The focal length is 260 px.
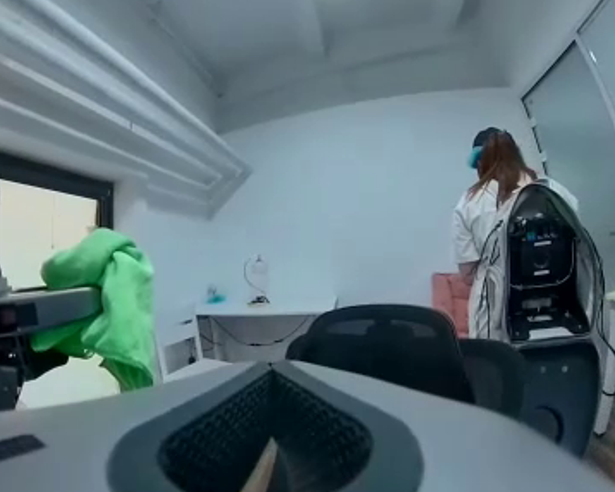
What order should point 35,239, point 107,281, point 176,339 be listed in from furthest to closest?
point 176,339 → point 35,239 → point 107,281

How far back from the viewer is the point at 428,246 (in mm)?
2356

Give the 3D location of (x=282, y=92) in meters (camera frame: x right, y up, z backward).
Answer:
(-0.259, 1.817, -2.755)

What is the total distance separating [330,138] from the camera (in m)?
2.594

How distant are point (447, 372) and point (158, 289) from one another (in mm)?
2058

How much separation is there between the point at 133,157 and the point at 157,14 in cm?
150.3

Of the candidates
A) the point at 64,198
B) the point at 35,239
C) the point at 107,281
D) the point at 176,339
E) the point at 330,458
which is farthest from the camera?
the point at 176,339

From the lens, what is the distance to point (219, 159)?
7.158 feet

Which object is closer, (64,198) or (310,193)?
(64,198)

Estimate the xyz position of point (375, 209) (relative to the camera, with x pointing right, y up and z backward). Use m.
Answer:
(0.656, 0.351, -2.462)

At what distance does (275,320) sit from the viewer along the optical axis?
91.90 inches

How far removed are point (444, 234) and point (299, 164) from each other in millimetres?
1588

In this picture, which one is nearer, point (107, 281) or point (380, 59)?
point (107, 281)

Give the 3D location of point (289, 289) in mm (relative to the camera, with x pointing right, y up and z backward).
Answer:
(-177, -441, -2571)

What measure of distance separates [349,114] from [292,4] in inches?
48.85

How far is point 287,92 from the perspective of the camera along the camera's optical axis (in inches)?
107.92

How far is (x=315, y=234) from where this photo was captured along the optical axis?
2.555 metres

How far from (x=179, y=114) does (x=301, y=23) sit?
1.616m

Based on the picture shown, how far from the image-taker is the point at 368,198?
248.0cm

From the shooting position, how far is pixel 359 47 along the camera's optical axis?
2579 millimetres

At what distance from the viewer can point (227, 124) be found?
2878 mm

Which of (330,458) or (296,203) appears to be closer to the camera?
(330,458)

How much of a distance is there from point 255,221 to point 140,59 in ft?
6.312
